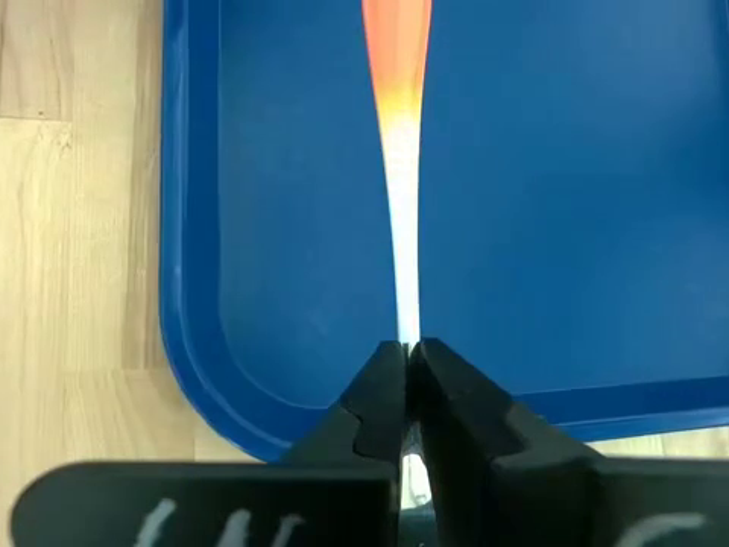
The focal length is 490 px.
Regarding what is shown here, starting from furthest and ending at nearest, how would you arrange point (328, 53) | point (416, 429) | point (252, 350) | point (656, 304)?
1. point (656, 304)
2. point (328, 53)
3. point (252, 350)
4. point (416, 429)

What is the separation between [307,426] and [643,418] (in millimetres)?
163

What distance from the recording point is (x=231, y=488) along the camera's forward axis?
3.4cm

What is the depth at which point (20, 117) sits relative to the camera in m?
0.192

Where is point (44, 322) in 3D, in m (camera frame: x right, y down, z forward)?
(-0.123, 0.019, 0.184)

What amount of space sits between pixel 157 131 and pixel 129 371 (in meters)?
0.101

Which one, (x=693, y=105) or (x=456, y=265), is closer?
(x=456, y=265)

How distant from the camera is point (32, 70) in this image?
0.642ft

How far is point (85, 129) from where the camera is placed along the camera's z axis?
198mm

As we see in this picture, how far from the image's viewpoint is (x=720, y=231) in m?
0.285

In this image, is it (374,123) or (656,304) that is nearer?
(374,123)

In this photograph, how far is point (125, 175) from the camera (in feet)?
0.656

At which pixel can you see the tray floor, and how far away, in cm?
(596, 228), 26.2 cm

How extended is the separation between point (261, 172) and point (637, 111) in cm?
21.8

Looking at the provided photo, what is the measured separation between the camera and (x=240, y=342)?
0.203 m

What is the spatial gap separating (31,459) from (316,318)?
4.71 inches

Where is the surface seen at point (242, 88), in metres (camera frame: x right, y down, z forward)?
(-0.056, -0.083, 0.220)

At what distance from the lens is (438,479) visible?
0.257ft
